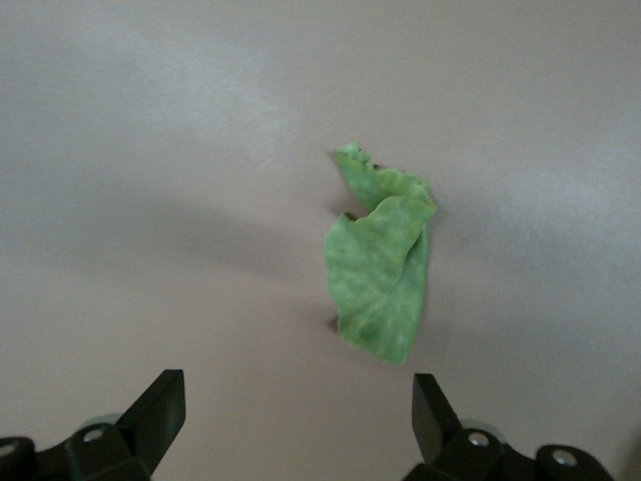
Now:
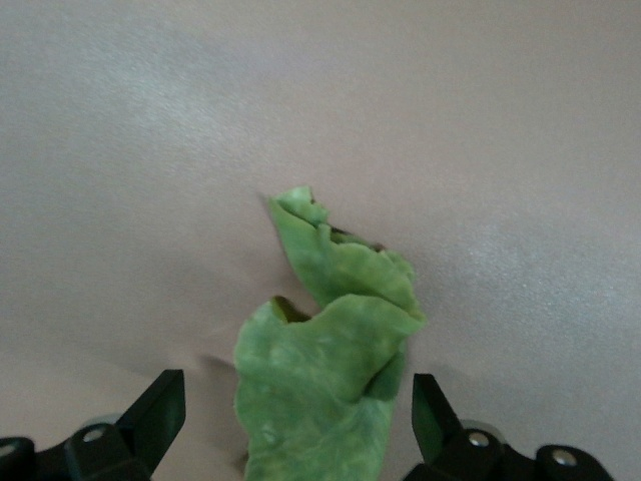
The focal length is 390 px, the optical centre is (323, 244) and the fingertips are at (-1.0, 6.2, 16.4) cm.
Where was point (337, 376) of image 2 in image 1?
[388, 249]
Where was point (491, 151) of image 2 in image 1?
[468, 102]
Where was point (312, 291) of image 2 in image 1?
[366, 205]
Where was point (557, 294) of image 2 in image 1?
[523, 187]
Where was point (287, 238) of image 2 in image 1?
[347, 175]
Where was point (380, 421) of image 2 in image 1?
[418, 277]
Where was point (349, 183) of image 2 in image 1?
[380, 135]
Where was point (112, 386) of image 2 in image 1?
[249, 287]
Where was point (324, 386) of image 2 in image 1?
[380, 260]
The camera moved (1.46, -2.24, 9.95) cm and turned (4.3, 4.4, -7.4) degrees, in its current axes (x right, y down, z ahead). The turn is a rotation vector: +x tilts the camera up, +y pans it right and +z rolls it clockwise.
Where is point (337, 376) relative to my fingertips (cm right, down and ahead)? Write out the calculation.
Same point in image 1: (388, 249)
Lens distortion: small
With the camera's turn undone = (388, 249) rotated by (-4.3, -4.4, 7.4) degrees = (355, 284)
Disparity in y = 284 - 376 = -92 px
Pixels from centre = 284 - 244 = 40 px
Depth = (focal length × move down - pixels from centre × move ahead) / disparity = (390 × (-2.24) - 40 × 9.95) / (-92) = (-873.6 - 398) / (-92) = -1271.6 / (-92) = 13.8 cm
Right of the camera = (x - centre x) × depth / focal length = (337 - 323) × 13.8 / 390 = 0.5 cm
Down from the camera = (y - centre y) × depth / focal length = (376 - 244) × 13.8 / 390 = 4.7 cm
Offset = (right, down, depth) - fingertips = (0.5, 4.7, 13.8) - (-1.0, 6.2, 16.4) = (1.5, -1.5, -2.6) cm
Between the fingers? maybe
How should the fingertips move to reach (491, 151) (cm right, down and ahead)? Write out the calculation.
Same point in image 1: (468, 102)
Lens distortion: small
With the camera's turn undone = (468, 102) rotated by (-4.3, -4.4, 7.4) degrees = (446, 154)
Disparity in x = 446 - 491 = -45 px
Pixels from centre = 446 - 323 = 123 px
Depth = (focal length × move right - pixels from centre × move ahead) / disparity = (390 × 1.46 - 123 × 9.95) / (-45) = (569.4 - 1223.85) / (-45) = -654.45 / (-45) = 14.5 cm
Right of the camera = (x - centre x) × depth / focal length = (491 - 323) × 14.5 / 390 = 6.2 cm
Down from the camera = (y - centre y) × depth / focal length = (151 - 244) × 14.5 / 390 = -3.5 cm
Offset = (right, down, depth) - fingertips = (6.2, -3.5, 14.5) - (-1.0, 6.2, 16.4) = (7.2, -9.7, -1.9) cm
Between the fingers? no
